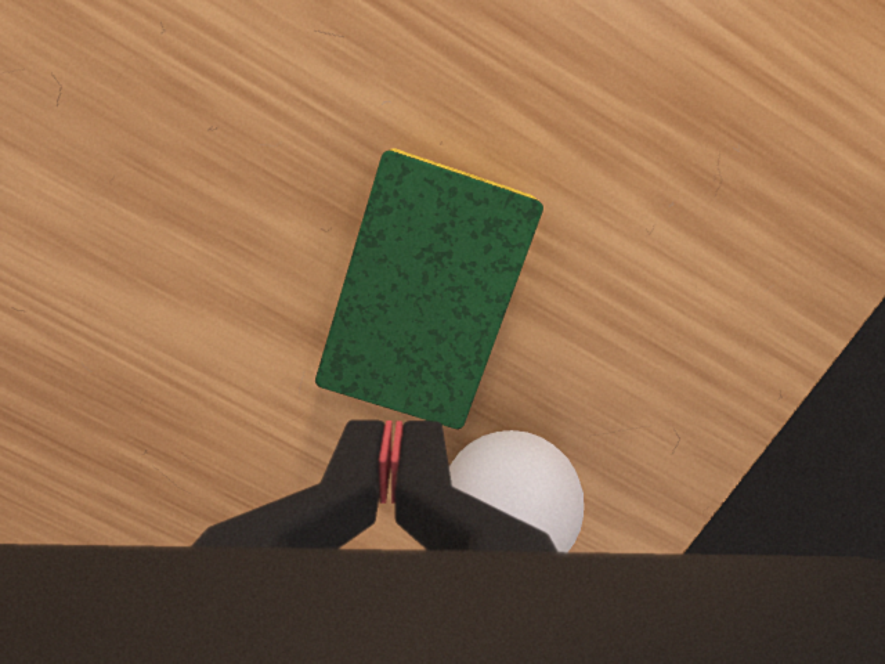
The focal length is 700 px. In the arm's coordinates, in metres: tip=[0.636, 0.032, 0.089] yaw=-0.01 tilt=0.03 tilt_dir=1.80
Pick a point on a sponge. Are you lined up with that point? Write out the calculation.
Sponge: at (426, 288)
Going straight down, the gripper lands at: (414, 322)
Offset right in the picture ≈ 0.005 m
Offset up in the picture ≈ 0.013 m
Picture right, in the arm's axes = (cos(yaw), sin(yaw)) = (cos(-0.01), sin(-0.01)) = (1.000, -0.010)
Picture up, in the arm's axes = (-sin(yaw), cos(yaw)) = (0.010, 1.000)
Move = offset right · picture right + offset up · picture up = 0.005 · (1.000, -0.010) + 0.013 · (0.010, 1.000) = (0.005, 0.013) m
Goal = tip + move = (0.636, 0.032) + (0.005, 0.013) = (0.641, 0.045) m
Length of the move = √(0.005² + 0.013²) = 0.014 m
Lined up (within 0.02 m)? 0.014 < 0.02, so yes
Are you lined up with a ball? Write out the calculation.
Ball: at (523, 482)
Going straight down, the gripper lands at: (414, 322)
Offset right in the picture ≈ 0.044 m
Offset up in the picture ≈ -0.056 m
Picture right, in the arm's axes = (cos(yaw), sin(yaw)) = (cos(-0.01), sin(-0.01)) = (1.000, -0.010)
Picture up, in the arm's axes = (-sin(yaw), cos(yaw)) = (0.010, 1.000)
Move = offset right · picture right + offset up · picture up = 0.044 · (1.000, -0.010) + (-0.056) · (0.010, 1.000) = (0.043, -0.056) m
Goal = tip + move = (0.636, 0.032) + (0.043, -0.056) = (0.679, -0.024) m
Length of the move = √(0.043² + (-0.056)²) = 0.071 m
Lined up (within 0.02 m)? 0.071 ≥ 0.02, so no
